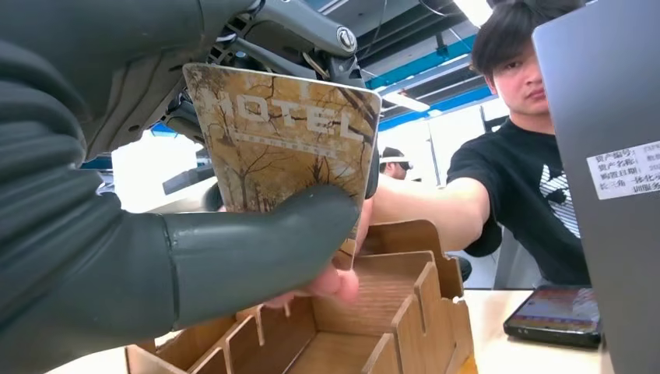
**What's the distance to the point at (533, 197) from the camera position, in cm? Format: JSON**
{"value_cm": 59.6}

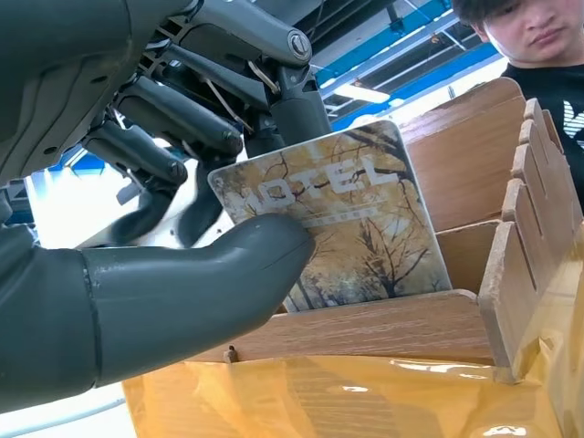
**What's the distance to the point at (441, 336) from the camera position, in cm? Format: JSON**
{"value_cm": 9.2}

